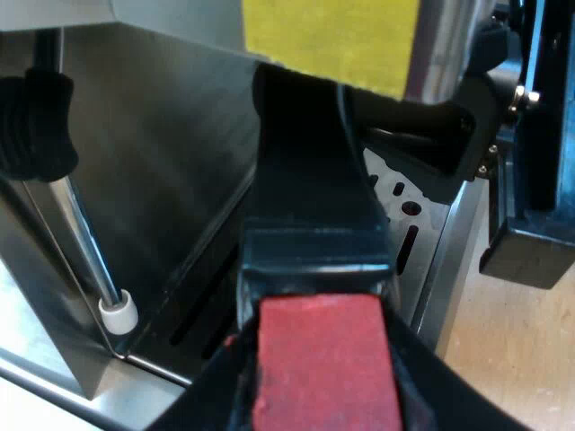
[request] Where along the depth axis is the slotted drip tray seen at (404, 215), counting from the camera?
Options: 1437 mm | 654 mm | 3158 mm | 298 mm
[reply] 298 mm
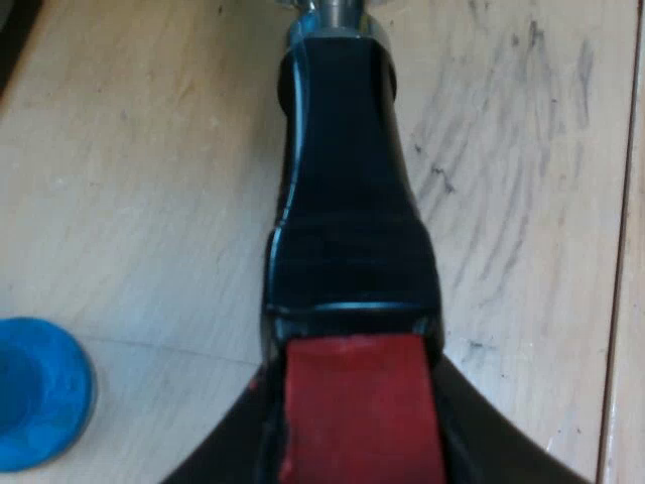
[request] Where along the depth axis is the holder seen at (343, 202), counting from the camera?
Options: 106 mm | 28 mm | 54 mm
[reply] 106 mm
